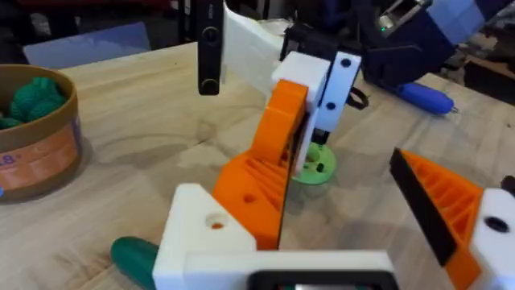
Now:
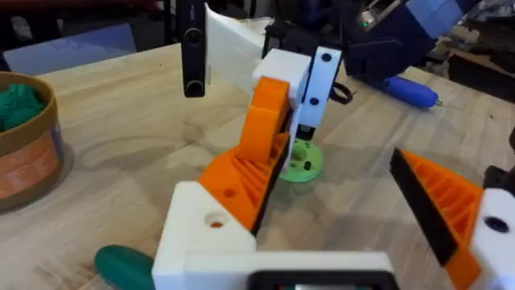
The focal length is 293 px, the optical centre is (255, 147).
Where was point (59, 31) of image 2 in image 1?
[76, 28]
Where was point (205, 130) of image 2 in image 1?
[218, 129]
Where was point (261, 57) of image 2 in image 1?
[280, 59]
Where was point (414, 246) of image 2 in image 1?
[427, 253]
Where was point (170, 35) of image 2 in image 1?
[184, 34]
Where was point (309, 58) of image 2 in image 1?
[328, 62]
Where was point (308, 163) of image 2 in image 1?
[321, 165]
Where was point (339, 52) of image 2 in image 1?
[359, 58]
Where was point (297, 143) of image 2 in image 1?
[311, 146]
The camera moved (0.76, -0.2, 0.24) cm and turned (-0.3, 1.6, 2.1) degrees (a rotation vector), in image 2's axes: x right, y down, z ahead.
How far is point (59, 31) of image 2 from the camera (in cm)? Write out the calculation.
Same point in image 1: (76, 28)
Lens distortion: small
With the camera's turn undone = (76, 28) rotated by (0.3, -1.6, -2.1) degrees = (60, 31)
Disparity in x = 60 − 59 = 1 px, too small to triangulate
Estimated depth ≈ 131.5 cm
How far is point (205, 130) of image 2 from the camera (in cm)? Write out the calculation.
Same point in image 1: (218, 129)
Lens distortion: small
With the camera's turn undone = (218, 129) rotated by (0.3, -1.6, -2.1) degrees = (209, 129)
Disparity in x = 209 − 205 = 4 px, too small to triangulate
Estimated depth ≈ 47.2 cm
